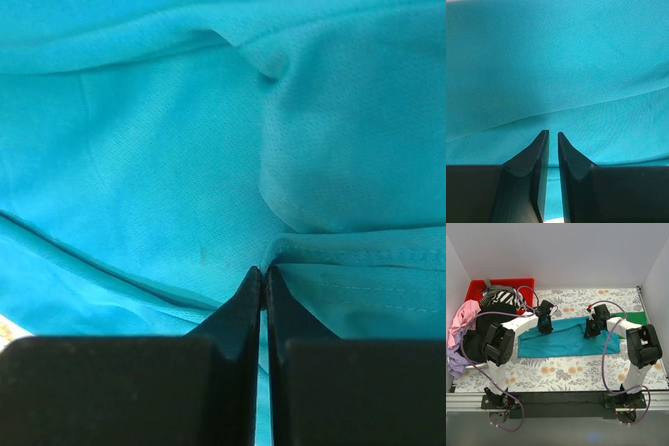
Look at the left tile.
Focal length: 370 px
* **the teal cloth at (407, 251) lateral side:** Right.
